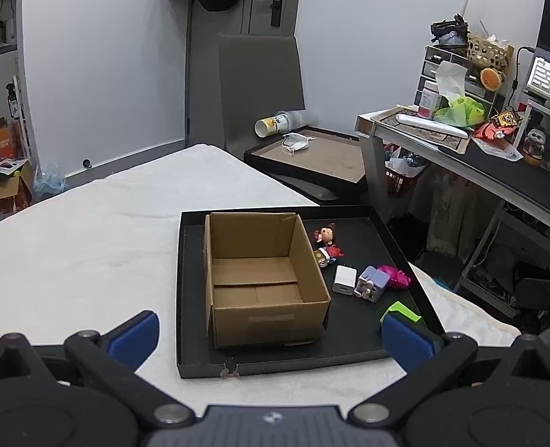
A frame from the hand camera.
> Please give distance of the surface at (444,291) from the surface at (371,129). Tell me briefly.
About 34.8 cm apart.
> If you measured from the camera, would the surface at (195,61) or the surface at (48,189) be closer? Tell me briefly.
The surface at (48,189).
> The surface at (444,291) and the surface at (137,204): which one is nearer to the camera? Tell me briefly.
It looks like the surface at (444,291) is nearer.
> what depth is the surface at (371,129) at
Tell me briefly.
The camera is 65.4 cm from the surface at (371,129).
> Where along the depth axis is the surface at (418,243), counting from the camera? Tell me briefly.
I'd say 104.1 cm.
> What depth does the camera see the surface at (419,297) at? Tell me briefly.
Around 55.1 cm.
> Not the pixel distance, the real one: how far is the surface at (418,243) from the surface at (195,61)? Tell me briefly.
Straight line: 146.1 cm.
